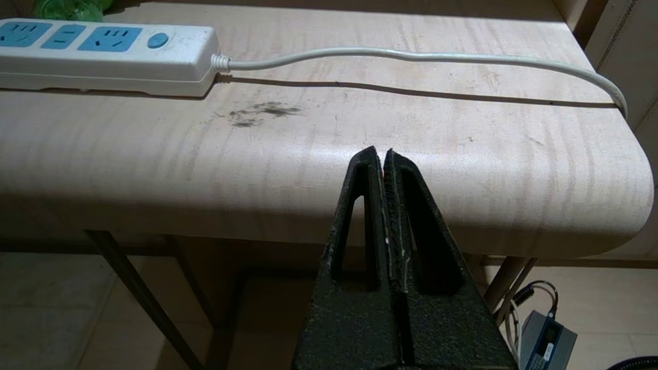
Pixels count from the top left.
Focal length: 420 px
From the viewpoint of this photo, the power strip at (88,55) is 0.296 m away.
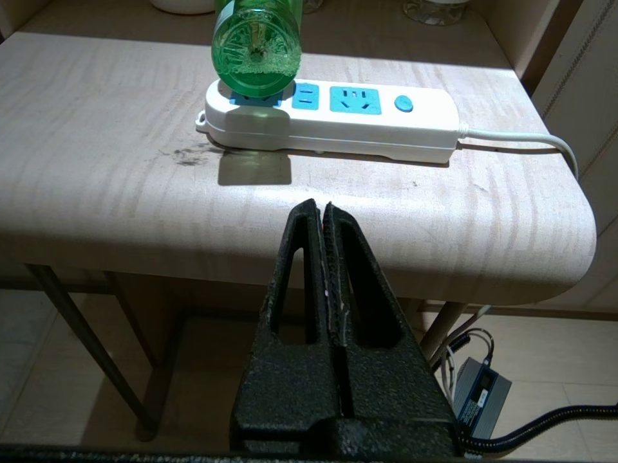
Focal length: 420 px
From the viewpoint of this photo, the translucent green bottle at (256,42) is 0.194 m away.
